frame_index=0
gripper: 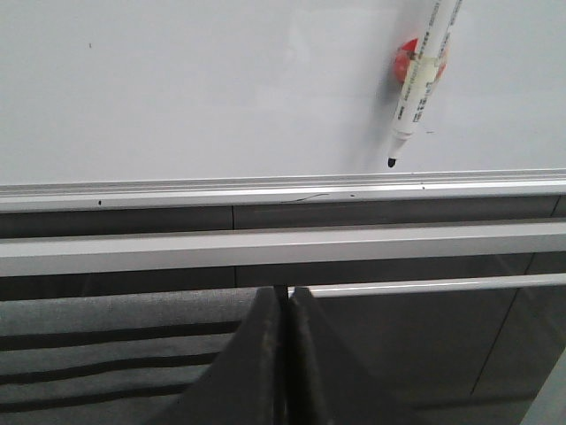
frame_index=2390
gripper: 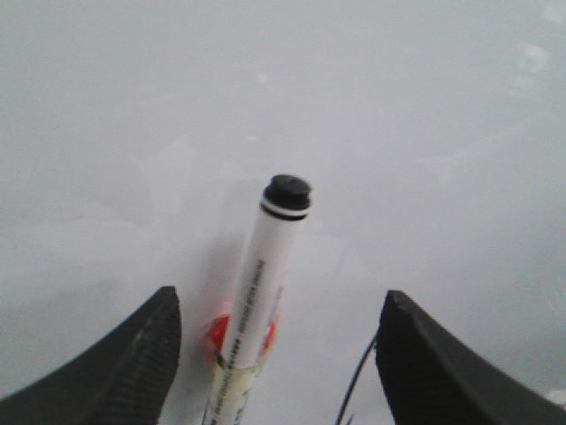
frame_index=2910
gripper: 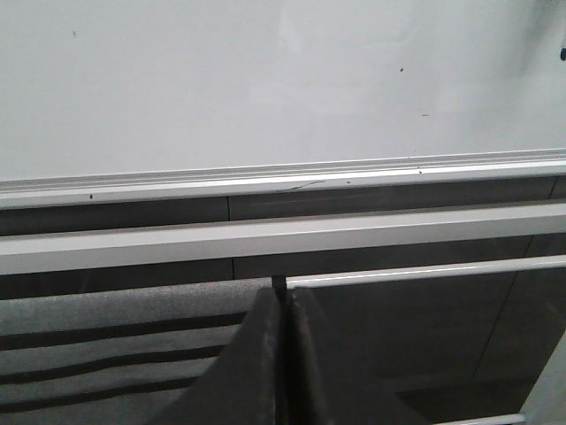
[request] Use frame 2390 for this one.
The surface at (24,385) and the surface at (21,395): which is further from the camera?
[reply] The surface at (24,385) is deeper.
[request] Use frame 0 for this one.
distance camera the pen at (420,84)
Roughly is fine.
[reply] 23 cm.
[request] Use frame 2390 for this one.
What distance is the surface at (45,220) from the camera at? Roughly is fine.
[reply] Around 12 cm.
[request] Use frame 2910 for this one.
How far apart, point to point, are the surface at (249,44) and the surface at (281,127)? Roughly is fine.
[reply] It's about 5 cm.
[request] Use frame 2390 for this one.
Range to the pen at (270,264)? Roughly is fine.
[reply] That's 13 cm.
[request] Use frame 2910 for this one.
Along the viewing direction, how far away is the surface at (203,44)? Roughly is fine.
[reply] Approximately 23 cm.
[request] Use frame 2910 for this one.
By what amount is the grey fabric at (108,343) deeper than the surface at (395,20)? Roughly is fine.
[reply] Looks like 11 cm.
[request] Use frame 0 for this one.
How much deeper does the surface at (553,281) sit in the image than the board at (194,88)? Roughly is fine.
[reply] The surface at (553,281) is farther by 12 cm.
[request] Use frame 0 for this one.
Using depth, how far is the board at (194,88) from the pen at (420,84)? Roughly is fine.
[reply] Estimated: 12 cm.
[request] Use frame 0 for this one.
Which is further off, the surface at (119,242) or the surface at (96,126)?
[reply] The surface at (119,242) is the more distant one.
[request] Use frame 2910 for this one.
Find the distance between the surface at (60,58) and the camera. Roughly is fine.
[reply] 23 cm or so.
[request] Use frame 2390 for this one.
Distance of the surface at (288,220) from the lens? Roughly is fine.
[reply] 12 cm or so.
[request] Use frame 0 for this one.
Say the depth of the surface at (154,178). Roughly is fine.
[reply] Around 28 cm.
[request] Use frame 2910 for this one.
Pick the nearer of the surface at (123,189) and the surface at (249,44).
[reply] The nearer one is the surface at (249,44).
